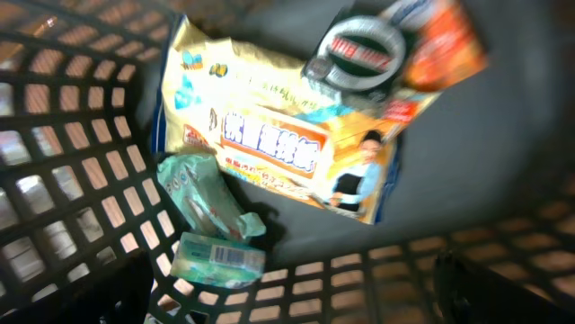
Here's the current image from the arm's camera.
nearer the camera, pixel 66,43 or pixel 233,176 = Pixel 66,43
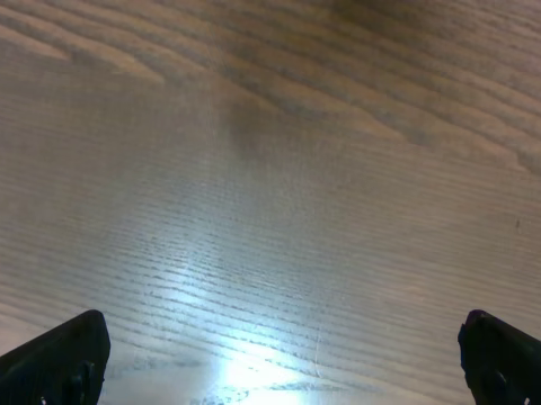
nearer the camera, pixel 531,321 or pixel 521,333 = Pixel 521,333
